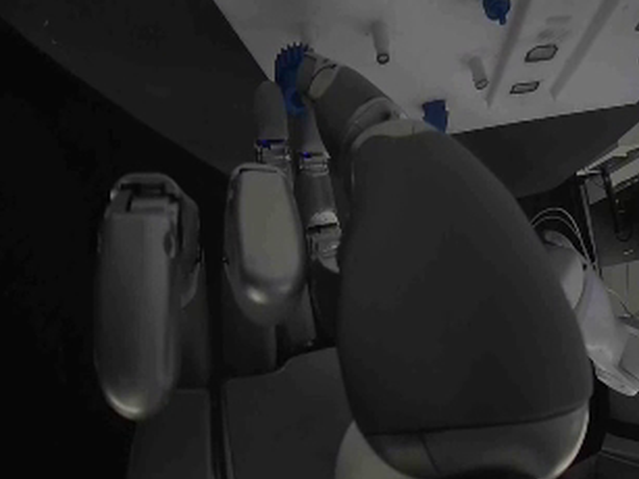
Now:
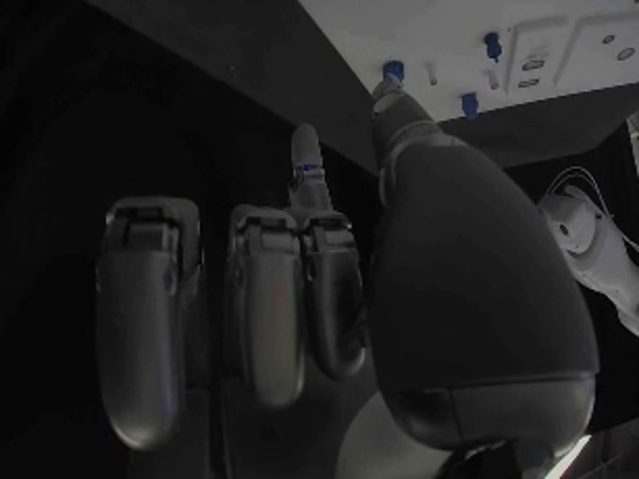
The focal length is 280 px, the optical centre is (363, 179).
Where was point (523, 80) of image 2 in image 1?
[520, 80]
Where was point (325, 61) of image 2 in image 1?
[188, 9]
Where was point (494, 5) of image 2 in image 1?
out of view
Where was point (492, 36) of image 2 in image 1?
out of view
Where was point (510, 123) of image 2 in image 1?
[479, 153]
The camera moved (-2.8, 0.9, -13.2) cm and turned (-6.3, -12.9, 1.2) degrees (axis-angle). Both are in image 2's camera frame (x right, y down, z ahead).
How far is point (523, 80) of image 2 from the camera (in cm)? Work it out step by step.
Same point in image 1: (520, 80)
Lens distortion: too large to triangulate
Depth ≈ 28.0 cm
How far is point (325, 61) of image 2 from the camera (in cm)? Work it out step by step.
Same point in image 1: (188, 9)
Lens distortion: too large to triangulate
Depth ≈ 25.8 cm
